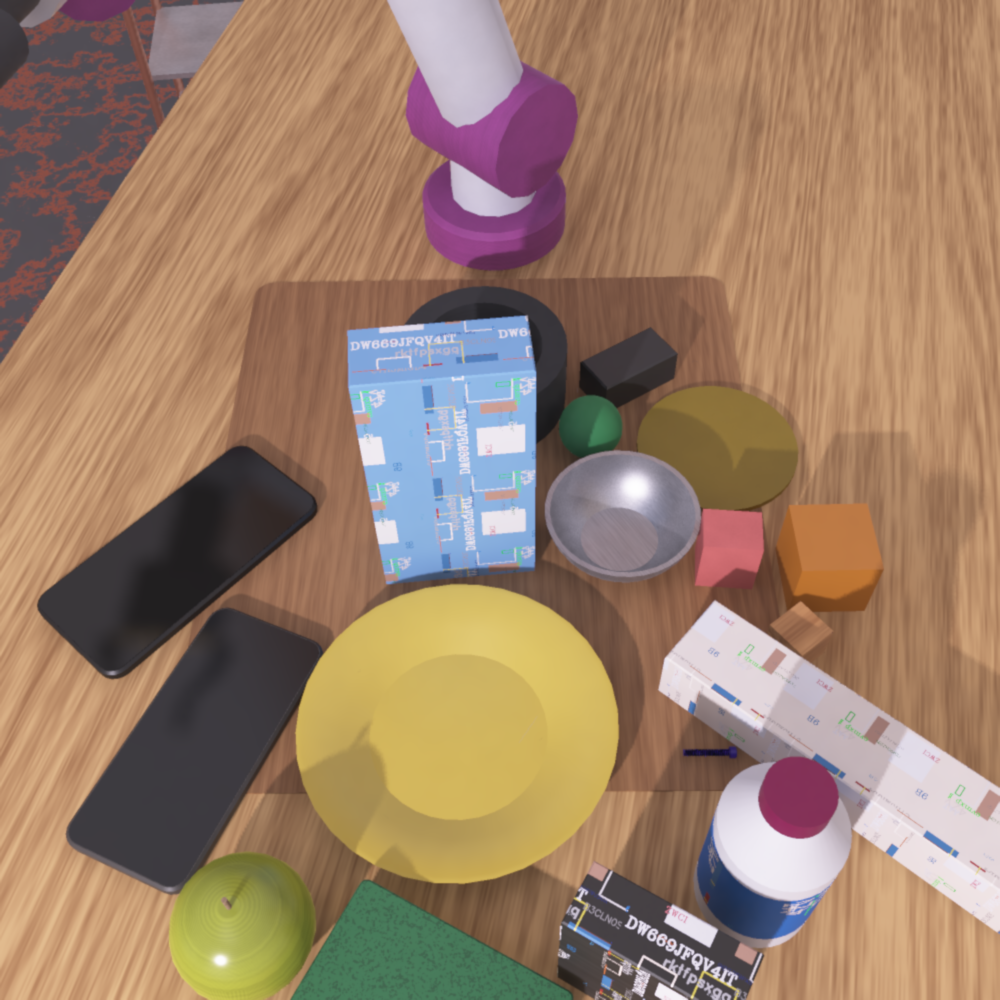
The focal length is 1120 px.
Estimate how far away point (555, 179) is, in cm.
82.4
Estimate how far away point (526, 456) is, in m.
0.574
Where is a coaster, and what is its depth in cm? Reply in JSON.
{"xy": [722, 446], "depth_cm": 71.0}
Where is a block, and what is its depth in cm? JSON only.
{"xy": [629, 368], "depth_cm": 72.1}
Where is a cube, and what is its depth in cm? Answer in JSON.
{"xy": [801, 632], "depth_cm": 60.7}
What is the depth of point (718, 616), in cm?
59.8
